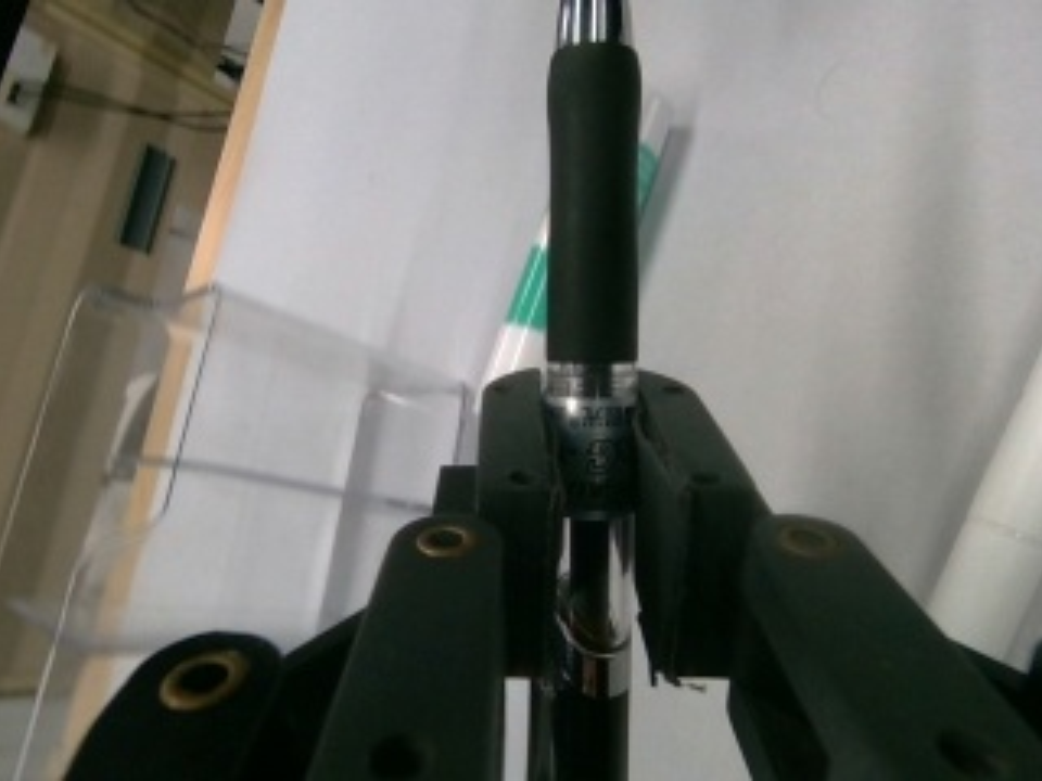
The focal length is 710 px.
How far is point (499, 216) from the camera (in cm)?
24.4
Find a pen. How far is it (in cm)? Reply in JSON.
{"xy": [597, 79], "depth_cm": 8.2}
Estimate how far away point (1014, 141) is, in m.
0.140
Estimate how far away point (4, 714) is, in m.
1.158
